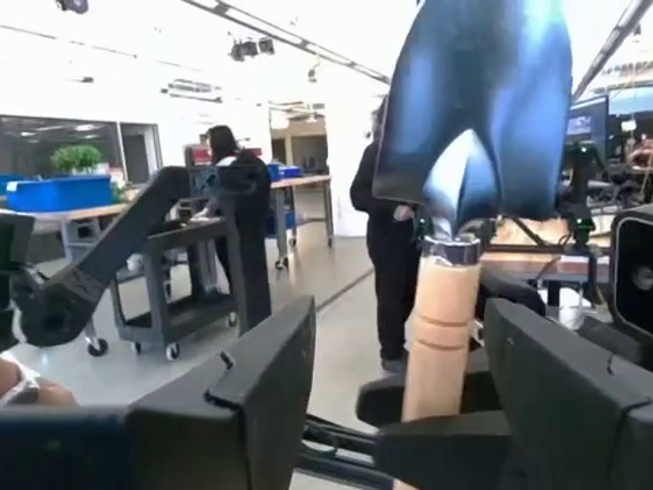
The point at (78,115) is at a depth of 4.92m.
Ranking the point at (169,94) and the point at (497,361) by depth, the farther comes out as the point at (169,94).
The camera is separated from the point at (423,183) by 0.11m.
From where the picture was taken, the point at (244,67) is about 5.56m away.
